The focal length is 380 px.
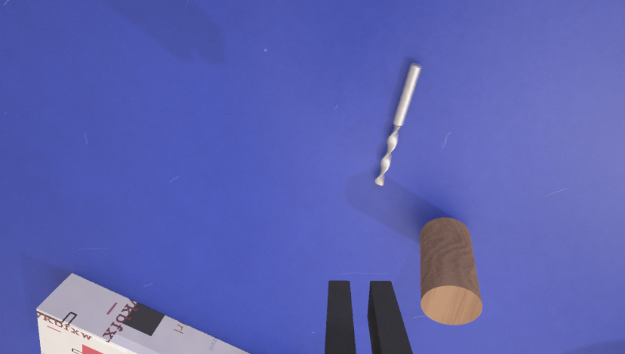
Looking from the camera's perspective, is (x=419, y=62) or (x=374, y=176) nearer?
(x=419, y=62)

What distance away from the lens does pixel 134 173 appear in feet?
0.685

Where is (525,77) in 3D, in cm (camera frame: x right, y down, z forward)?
(7.8, -3.6, 13.8)

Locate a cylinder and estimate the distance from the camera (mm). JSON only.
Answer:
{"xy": [448, 273], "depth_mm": 149}

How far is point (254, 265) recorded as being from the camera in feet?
0.745

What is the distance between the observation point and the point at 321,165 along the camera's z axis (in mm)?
178

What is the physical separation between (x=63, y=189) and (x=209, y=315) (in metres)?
0.125

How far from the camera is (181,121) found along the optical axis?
0.183m

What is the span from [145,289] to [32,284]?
0.356 ft

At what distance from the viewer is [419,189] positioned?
17.3 centimetres

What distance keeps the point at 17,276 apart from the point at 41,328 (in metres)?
0.062

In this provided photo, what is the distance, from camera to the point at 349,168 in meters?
0.176

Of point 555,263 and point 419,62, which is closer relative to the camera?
point 419,62

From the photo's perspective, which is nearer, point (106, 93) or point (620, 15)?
point (620, 15)

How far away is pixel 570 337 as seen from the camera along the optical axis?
0.201 meters

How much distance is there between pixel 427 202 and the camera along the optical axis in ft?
0.577

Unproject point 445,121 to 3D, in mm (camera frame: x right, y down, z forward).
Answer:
(54, -22, 154)

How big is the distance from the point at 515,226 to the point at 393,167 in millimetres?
62
